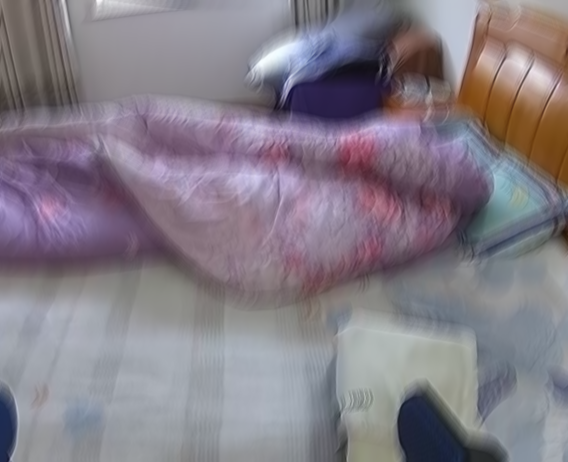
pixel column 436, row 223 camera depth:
4.0 ft
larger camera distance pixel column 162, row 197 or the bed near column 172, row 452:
pixel column 162, row 197
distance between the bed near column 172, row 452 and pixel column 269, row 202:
2.2 ft
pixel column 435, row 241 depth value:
4.1 ft
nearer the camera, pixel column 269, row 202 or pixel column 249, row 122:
pixel column 269, row 202
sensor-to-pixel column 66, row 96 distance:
10.5 ft
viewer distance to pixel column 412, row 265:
4.1 ft
